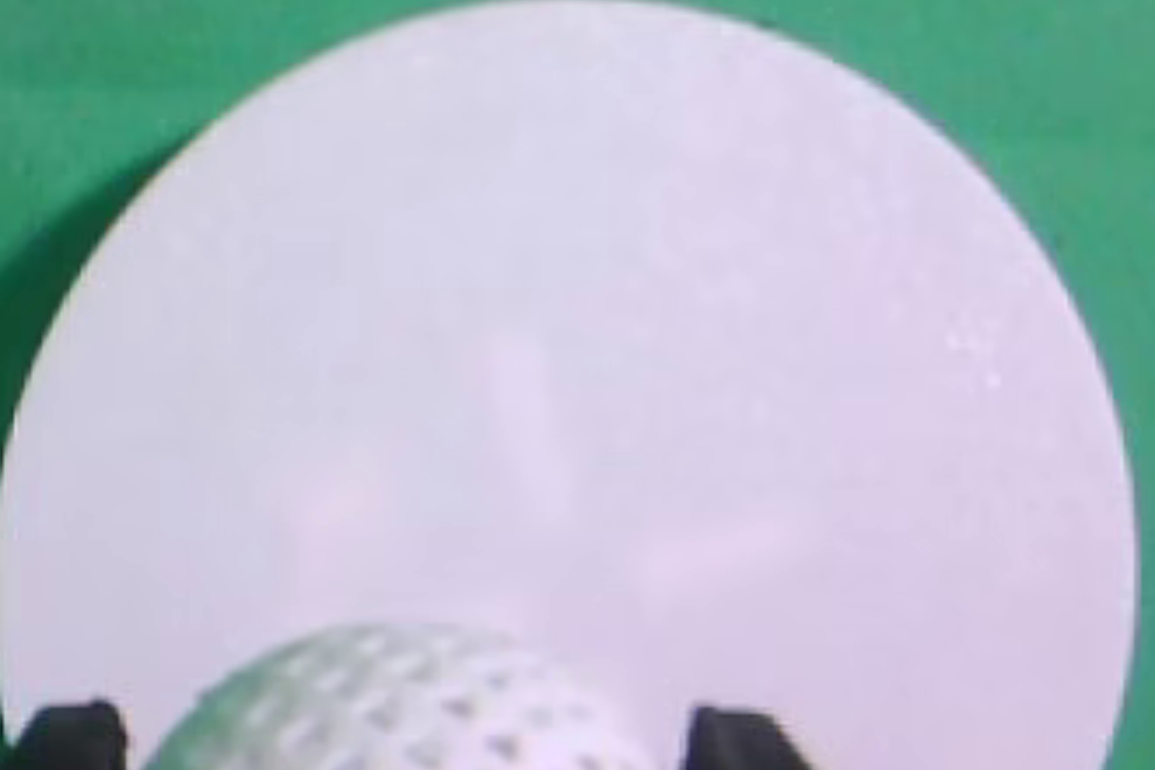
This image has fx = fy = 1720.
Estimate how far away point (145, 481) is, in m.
0.179
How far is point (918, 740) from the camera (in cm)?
18.2
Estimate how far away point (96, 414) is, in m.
0.179
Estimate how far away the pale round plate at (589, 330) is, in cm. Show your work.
Physical size ≈ 11.4 cm
Edges: (63, 309), (1130, 541)
Apparent size = √((1130 − 63)² + (541 − 309)²) = 1092 px
Distance = focal length × physical size / apparent size = 1720 × 11.4 / 1092 = 18.0 cm
